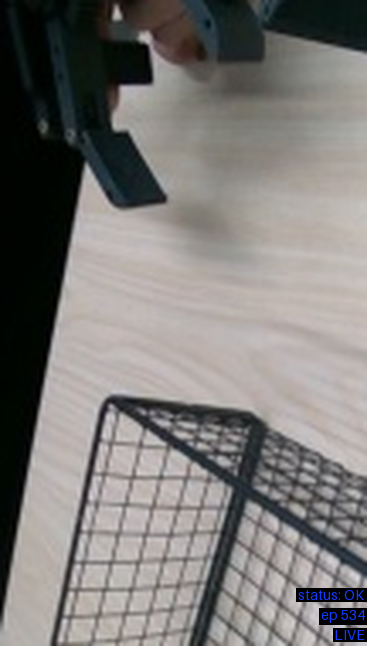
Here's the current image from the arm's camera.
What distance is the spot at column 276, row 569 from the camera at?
Close to 30.2 cm.
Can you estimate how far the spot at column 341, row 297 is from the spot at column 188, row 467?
That's roughly 12.1 cm.
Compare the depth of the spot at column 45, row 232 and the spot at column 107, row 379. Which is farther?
That would be the spot at column 45, row 232.
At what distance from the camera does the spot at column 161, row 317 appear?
41.0 cm, roughly.
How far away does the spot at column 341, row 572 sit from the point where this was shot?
I'd estimate 27.2 cm.
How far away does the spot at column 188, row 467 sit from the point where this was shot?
Depth: 36.5 cm.
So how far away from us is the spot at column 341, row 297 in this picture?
It's about 30.0 cm away.
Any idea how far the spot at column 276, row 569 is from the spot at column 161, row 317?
~16.0 cm
